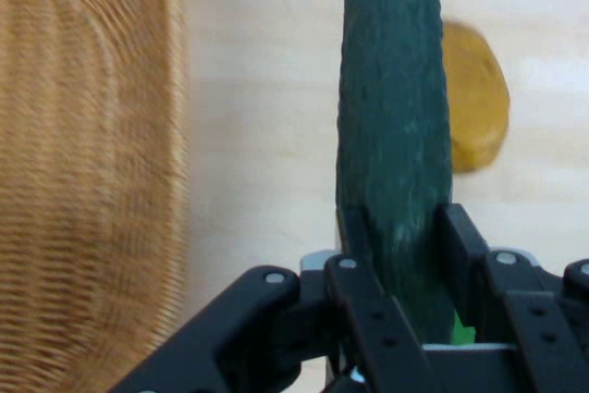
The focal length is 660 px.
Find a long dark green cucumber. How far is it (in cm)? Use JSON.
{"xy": [396, 102], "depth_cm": 19.2}
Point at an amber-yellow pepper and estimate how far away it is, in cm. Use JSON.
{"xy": [477, 98], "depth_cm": 35.5}
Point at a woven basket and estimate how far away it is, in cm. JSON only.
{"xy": [45, 179], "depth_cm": 37.0}
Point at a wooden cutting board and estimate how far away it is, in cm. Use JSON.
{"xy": [262, 70], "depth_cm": 39.9}
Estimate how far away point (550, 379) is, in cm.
9.9
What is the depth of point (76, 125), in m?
0.380
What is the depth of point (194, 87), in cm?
39.2
